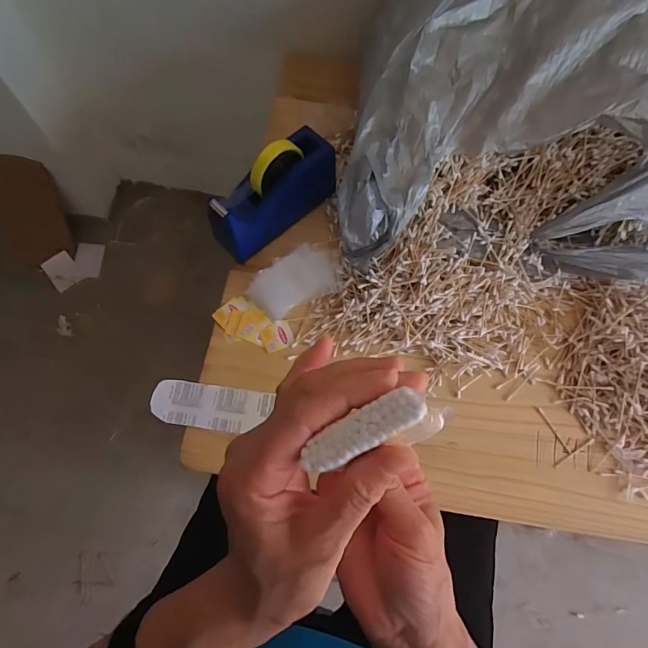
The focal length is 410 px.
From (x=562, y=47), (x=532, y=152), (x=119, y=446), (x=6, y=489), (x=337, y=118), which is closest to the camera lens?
(x=562, y=47)

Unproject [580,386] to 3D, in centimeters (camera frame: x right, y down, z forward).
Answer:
(34.9, 8.5, 56.4)

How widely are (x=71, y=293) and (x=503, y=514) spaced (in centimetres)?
109.4

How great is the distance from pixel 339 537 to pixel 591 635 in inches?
41.70

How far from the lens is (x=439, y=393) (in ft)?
1.850

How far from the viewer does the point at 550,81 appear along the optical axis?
535 millimetres

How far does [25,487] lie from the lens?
1.434 m

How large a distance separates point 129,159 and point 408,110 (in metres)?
0.867

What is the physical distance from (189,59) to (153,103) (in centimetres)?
14.1

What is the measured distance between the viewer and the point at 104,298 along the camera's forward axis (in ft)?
3.608

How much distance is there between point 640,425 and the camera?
1.762 feet

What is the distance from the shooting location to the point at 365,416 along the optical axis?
0.172 metres

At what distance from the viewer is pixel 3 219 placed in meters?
1.042

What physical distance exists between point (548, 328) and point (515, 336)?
5.3 cm

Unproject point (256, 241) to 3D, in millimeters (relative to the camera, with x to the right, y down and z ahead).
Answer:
(-98, -120, 603)

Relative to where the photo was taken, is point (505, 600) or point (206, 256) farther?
point (206, 256)

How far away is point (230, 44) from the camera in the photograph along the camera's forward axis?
106.4 centimetres

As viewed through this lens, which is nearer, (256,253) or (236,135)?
(256,253)

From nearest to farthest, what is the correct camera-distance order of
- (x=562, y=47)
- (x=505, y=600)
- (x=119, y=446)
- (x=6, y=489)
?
(x=562, y=47) → (x=505, y=600) → (x=119, y=446) → (x=6, y=489)

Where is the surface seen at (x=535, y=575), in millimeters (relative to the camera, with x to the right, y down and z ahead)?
(467, 555, 913)

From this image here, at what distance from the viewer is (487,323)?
1.945 ft

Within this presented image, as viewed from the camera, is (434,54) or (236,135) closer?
(434,54)

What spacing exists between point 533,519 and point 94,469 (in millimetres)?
1452
